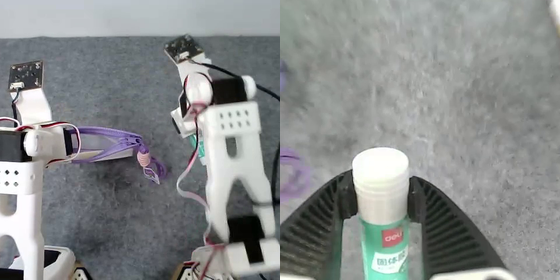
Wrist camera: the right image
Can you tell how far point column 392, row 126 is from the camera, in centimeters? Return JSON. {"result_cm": 26.1}
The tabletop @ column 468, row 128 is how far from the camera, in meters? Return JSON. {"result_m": 0.273}
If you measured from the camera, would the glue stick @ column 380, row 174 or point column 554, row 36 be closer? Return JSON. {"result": "glue stick @ column 380, row 174"}
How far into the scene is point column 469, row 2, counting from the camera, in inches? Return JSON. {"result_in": 10.2}
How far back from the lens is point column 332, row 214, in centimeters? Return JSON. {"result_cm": 10.4}
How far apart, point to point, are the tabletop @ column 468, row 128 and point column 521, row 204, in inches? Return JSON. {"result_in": 3.5}
